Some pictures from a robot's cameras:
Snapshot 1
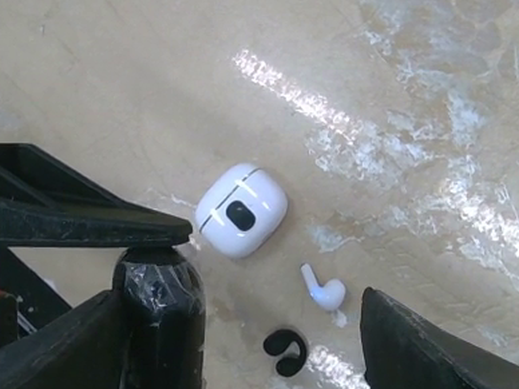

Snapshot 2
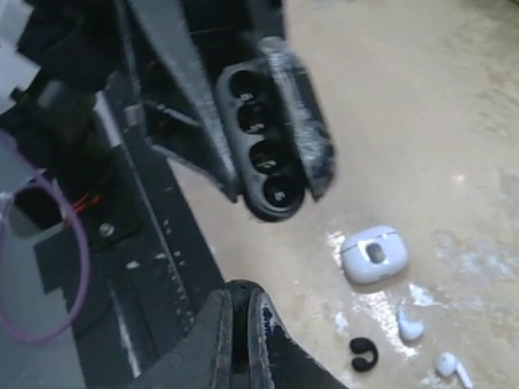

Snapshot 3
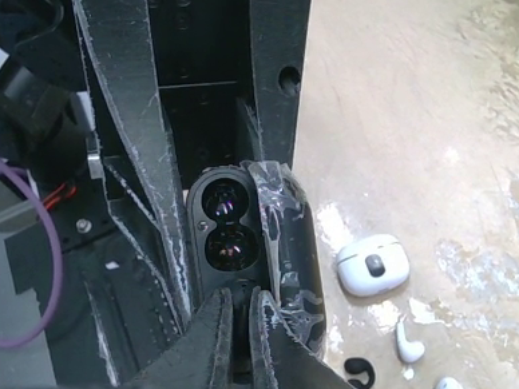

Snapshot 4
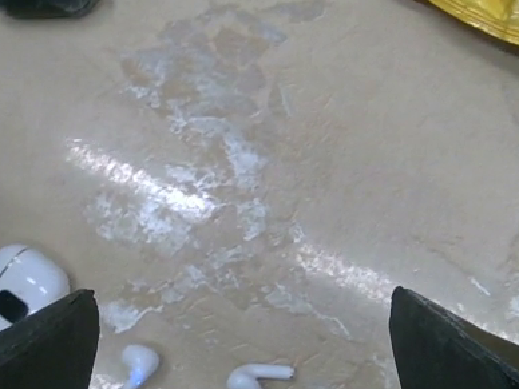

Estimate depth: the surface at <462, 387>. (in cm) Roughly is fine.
10 centimeters

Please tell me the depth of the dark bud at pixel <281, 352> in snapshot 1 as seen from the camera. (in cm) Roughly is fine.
30 centimeters

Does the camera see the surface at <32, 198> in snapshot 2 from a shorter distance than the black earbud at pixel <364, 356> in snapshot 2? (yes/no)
No

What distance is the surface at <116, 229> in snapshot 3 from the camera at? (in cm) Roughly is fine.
49 centimeters

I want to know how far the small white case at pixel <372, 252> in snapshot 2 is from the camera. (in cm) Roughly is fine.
44 centimeters

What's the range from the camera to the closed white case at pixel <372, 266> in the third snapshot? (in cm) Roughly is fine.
40 centimeters

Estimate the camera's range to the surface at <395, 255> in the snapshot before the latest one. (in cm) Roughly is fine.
40 centimeters

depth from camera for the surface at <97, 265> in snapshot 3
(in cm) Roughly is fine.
47 centimeters

